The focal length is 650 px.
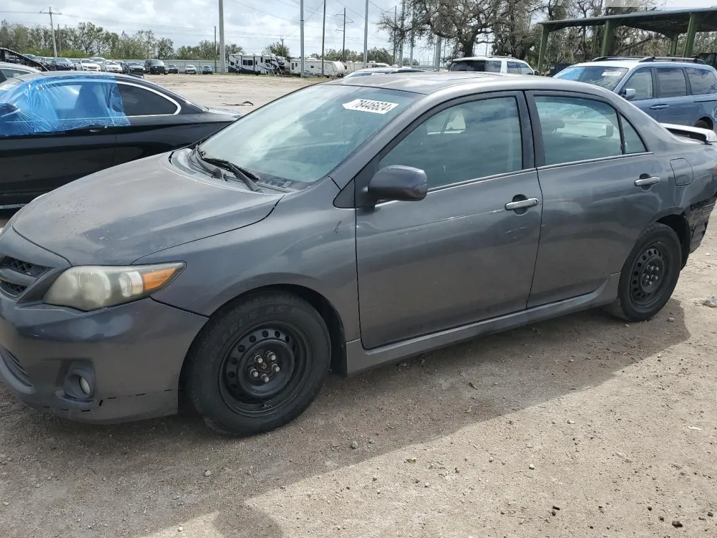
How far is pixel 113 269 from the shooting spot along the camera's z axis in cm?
264

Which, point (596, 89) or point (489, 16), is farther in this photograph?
point (489, 16)

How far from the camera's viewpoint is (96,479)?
2.74 meters

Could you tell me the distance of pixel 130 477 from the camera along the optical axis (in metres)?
2.76

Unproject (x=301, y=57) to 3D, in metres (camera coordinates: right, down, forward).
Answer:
(-5.67, -21.06, 65.25)

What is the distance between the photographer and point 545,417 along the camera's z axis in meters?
3.41

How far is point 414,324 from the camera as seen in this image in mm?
3434

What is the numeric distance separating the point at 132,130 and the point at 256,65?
2554 inches

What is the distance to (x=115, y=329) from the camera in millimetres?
2587

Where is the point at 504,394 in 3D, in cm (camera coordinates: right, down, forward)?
(81, 70, 362)

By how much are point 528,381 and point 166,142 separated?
5014 millimetres

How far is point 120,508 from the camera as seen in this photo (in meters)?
2.58

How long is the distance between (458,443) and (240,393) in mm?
1069

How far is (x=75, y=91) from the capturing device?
6890mm

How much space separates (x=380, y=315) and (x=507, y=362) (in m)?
1.15

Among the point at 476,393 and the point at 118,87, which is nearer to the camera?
the point at 476,393

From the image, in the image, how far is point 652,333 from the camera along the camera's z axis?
179 inches

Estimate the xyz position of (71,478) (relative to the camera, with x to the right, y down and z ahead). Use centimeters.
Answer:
(-122, 89, 274)

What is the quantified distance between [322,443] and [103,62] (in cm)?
5943

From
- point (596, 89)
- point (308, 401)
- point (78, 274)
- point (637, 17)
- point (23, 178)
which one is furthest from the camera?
point (637, 17)

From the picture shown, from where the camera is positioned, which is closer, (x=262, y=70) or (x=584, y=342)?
(x=584, y=342)

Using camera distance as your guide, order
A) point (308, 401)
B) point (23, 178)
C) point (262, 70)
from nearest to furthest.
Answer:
point (308, 401) < point (23, 178) < point (262, 70)

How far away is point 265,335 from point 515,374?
5.44 feet
